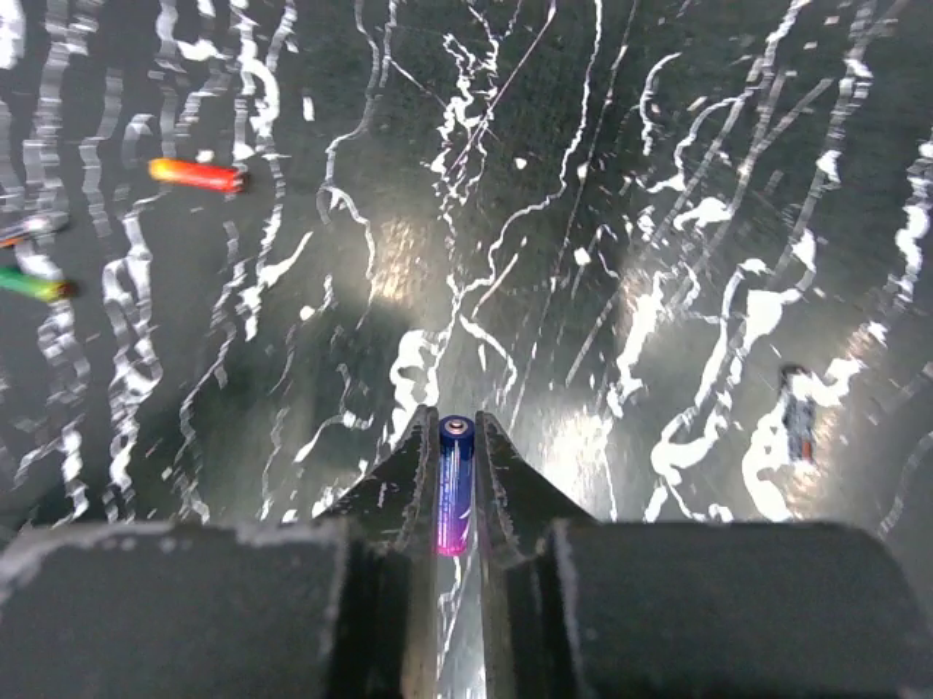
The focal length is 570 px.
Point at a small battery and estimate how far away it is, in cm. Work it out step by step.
Position in the image: (798, 418)
Edge pixels: (797, 366), (797, 460)
Apparent size = 460 - 366 = 94 px
True size: about 4.2 cm
Distance = focal length * true size / apparent size = 570 * 4.2 / 94 = 25.5 cm
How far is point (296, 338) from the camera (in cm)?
28.9
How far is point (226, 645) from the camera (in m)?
0.030
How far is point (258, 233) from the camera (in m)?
0.281
